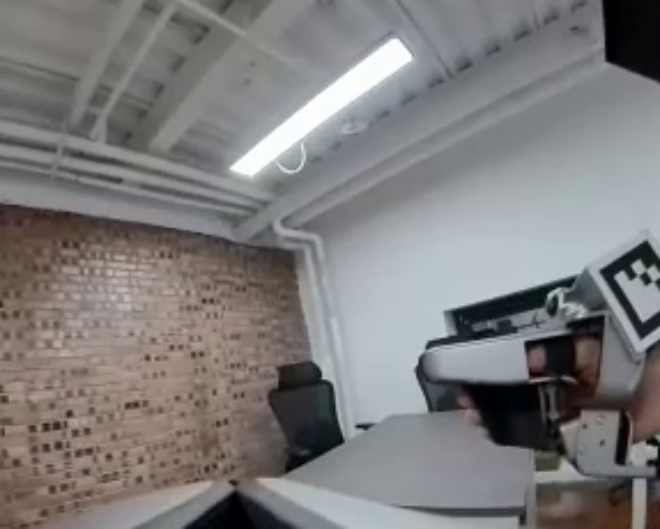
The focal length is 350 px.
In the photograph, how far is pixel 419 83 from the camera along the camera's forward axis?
2.471m

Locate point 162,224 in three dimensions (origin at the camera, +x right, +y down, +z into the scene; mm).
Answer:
(-1222, -330, 2372)

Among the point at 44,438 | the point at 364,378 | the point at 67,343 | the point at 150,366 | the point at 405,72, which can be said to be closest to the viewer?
the point at 44,438

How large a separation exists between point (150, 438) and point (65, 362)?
0.731 metres

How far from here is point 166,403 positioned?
6.409 feet

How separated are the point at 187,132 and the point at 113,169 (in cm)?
67.6

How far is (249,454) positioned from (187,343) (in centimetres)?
100.8

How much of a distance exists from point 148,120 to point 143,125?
0.062 meters

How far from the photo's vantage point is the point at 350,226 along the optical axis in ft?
10.667

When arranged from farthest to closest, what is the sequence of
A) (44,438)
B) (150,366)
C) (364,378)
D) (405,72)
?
(364,378)
(405,72)
(150,366)
(44,438)

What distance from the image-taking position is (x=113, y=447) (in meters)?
1.560

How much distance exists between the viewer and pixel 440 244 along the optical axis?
2.854 m

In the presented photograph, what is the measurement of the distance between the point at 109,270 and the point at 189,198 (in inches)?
32.44

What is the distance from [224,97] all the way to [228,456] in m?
2.514

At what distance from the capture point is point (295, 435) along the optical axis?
2.056 meters

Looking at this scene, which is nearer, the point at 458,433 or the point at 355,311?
the point at 458,433

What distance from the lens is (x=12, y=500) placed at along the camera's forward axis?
3.248 feet

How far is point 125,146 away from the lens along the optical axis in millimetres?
2129

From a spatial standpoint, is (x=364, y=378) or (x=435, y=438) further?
(x=364, y=378)

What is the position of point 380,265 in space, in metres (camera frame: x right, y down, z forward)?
(0.432, 0.008, 3.082)

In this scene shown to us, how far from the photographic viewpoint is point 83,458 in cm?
139.0

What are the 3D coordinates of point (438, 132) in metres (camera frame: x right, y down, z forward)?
(0.699, -0.825, 2.231)

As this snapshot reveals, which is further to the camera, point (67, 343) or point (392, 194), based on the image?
point (392, 194)
